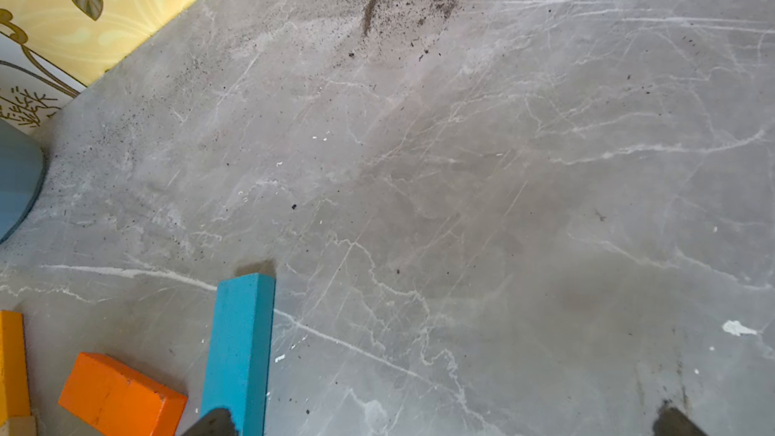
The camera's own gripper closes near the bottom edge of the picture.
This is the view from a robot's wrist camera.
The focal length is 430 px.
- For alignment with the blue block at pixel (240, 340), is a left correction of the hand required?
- Yes
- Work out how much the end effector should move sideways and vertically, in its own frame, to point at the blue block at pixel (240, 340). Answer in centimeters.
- Left: 10.3 centimeters, down: 7.9 centimeters
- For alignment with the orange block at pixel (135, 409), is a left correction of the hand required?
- Yes
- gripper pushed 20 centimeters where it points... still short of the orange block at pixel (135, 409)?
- No
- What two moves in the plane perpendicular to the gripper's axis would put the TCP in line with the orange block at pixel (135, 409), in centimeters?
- Left: 16.8 centimeters, down: 12.0 centimeters
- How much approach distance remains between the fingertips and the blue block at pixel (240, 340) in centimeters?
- 10.4 centimeters
